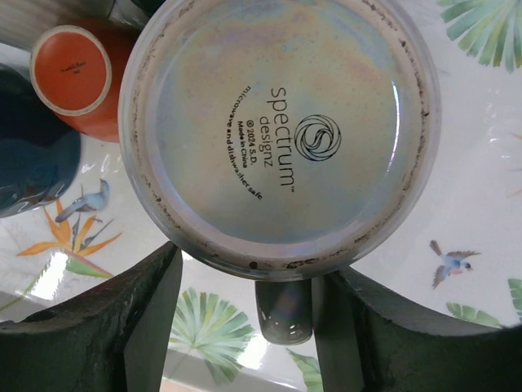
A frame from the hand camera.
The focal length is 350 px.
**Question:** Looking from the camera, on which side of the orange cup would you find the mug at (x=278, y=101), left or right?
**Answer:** Right.

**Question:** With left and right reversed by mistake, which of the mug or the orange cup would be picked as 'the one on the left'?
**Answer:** The mug.

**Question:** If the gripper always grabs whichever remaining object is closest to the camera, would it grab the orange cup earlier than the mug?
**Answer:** No.

